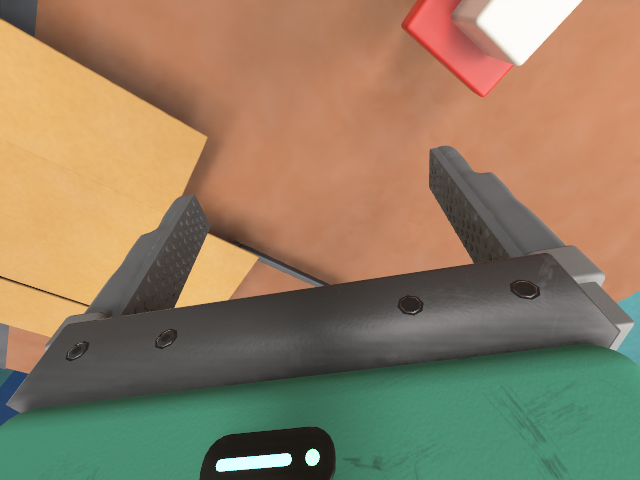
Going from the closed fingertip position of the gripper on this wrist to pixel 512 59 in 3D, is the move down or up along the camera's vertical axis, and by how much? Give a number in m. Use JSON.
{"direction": "up", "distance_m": 0.048}

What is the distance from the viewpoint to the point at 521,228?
0.087m

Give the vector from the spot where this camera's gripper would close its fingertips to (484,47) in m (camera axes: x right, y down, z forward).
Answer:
(0.077, -0.061, -0.013)

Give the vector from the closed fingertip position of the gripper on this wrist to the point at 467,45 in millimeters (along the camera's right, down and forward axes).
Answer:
(73, -66, -6)

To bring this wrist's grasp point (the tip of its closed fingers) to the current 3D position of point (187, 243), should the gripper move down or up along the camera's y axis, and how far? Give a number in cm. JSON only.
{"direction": "down", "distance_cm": 2.6}

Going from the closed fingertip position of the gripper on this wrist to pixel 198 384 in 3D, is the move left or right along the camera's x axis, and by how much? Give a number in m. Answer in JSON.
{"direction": "left", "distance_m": 0.018}

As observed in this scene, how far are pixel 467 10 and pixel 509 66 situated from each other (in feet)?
0.137

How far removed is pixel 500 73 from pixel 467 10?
0.041 metres

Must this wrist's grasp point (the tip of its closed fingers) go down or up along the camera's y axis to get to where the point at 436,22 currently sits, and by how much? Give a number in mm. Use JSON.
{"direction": "up", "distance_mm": 73}

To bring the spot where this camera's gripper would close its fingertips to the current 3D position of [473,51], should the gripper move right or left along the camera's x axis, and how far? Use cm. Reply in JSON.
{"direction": "right", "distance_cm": 7.6}

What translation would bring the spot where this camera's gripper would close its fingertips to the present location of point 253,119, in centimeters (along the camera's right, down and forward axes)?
(-5.3, -8.0, 11.7)

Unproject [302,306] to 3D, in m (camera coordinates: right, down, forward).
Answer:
(-0.004, 0.014, 0.065)

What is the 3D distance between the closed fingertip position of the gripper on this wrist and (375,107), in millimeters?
151

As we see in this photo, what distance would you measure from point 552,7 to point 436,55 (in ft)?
0.150

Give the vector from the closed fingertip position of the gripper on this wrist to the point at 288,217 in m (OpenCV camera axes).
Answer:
(-0.029, 0.000, 0.180)

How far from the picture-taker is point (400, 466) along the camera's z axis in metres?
0.040

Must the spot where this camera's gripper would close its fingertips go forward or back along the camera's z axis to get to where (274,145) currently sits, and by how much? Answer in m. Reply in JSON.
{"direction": "forward", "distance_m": 0.132}

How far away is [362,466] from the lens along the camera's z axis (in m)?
0.041

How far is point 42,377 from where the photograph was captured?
0.064 m

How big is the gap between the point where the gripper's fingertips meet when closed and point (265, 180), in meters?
0.164
